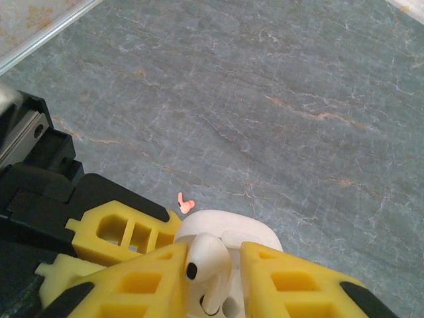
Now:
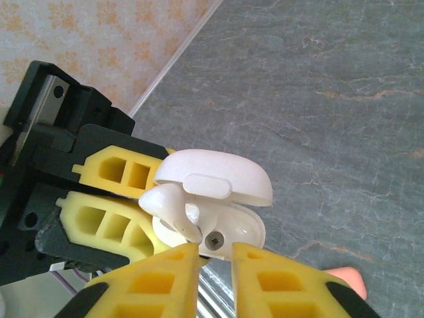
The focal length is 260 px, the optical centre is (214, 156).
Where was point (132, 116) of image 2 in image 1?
[22, 58]
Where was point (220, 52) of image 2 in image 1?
[164, 11]
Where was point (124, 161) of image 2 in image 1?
moved
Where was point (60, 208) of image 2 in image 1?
moved
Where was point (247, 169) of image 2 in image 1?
moved
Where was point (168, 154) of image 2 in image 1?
moved
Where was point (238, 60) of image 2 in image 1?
[184, 30]
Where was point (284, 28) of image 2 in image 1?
[243, 11]
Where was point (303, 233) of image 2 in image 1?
hidden
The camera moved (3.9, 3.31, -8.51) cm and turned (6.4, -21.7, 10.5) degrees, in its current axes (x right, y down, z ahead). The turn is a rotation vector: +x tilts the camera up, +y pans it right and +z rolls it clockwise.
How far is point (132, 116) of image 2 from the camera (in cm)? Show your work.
Same point in image 1: (22, 58)
Lens distortion: small
Without the rotation = (22, 58) rotated by (-6.4, 21.7, -10.5) degrees = (139, 125)
Parallax in y = 125 − 116 = 9 px, too small to triangulate
Depth ≈ 66.1 cm
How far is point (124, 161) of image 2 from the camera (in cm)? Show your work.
Same point in image 1: it moved, so can't triangulate
Depth ≈ 11.4 cm
